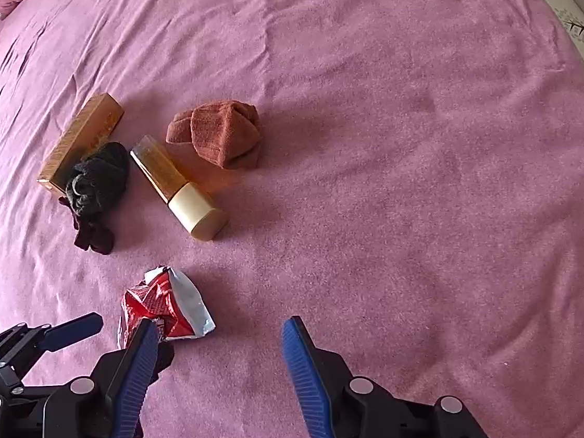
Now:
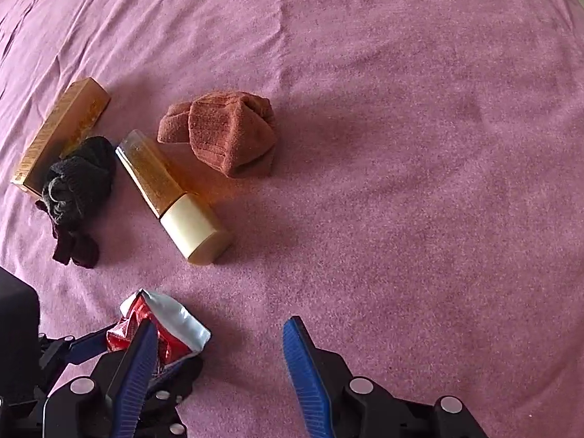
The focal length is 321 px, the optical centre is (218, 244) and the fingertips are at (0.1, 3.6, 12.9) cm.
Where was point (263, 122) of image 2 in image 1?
[250, 123]
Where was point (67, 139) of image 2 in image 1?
[87, 146]
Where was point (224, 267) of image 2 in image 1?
[221, 242]
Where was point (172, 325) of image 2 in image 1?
[177, 296]
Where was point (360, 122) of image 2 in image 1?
[329, 120]
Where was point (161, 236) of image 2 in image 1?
[169, 221]
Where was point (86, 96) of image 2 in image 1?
[103, 109]
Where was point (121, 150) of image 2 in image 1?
[134, 153]
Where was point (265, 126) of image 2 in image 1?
[251, 127]
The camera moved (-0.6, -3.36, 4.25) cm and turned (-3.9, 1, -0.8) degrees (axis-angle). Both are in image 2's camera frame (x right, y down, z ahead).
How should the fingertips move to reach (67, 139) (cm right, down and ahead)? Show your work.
Same point in image 1: (87, 146)
Lens distortion: noticeable, but triangulation still works here
With the camera's turn undone = (87, 146) rotated by (3.9, -1, 0.8) degrees = (79, 119)
Shift in y = 119 - 139 = -20 px
Pixels from centre = 119 - 244 = -125 px
Depth = (focal length · move down - pixels from centre · move ahead) / shift = (321 · (-3.36) - (-125) · 4.25) / (-20) = (-1078.56 - (-531.25)) / (-20) = -547.31 / (-20) = 27.4 cm
Right of the camera ≈ -14.5 cm
Down from the camera ≈ -10.2 cm
Offset = (right, down, depth) - fingertips = (-14.5, -10.2, 27.4) - (0.1, 3.6, 12.9) = (-14.6, -13.8, 14.5) cm
Is that point where the fingertips would close? no
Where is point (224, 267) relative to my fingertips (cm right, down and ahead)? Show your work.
Same point in image 1: (221, 242)
Lens distortion: small
With the camera's turn undone = (221, 242) rotated by (3.9, -1, 0.8) degrees = (216, 220)
Shift in y = 220 - 267 = -47 px
Pixels from centre = 220 - 244 = -24 px
Depth = (focal length · move down - pixels from centre · move ahead) / shift = (321 · (-3.36) - (-24) · 4.25) / (-47) = (-1078.56 - (-102)) / (-47) = -976.56 / (-47) = 20.8 cm
Right of the camera = (x - centre x) · depth / focal length = (224 - 218) · 20.8 / 321 = 0.4 cm
Down from the camera = (y - centre y) · depth / focal length = (267 - 244) · 20.8 / 321 = 1.5 cm
Offset = (right, down, depth) - fingertips = (0.4, 1.5, 20.8) - (0.1, 3.6, 12.9) = (0.3, -2.1, 7.9) cm
Is that point where the fingertips would close? no
